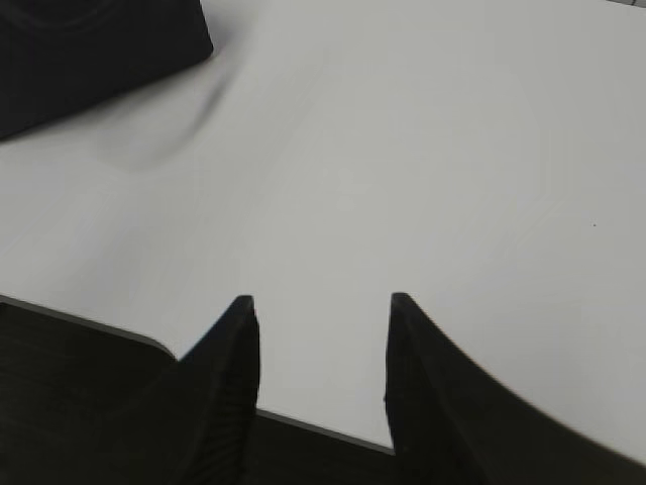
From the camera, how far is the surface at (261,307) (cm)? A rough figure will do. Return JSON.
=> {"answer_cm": 36}
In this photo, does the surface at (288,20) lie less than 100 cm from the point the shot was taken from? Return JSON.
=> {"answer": true}
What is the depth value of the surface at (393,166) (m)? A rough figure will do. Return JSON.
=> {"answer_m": 0.45}
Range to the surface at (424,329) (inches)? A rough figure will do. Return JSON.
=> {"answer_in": 4}
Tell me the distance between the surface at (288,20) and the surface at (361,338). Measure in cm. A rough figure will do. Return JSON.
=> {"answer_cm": 38}
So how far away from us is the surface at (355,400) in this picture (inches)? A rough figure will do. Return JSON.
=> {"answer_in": 13}
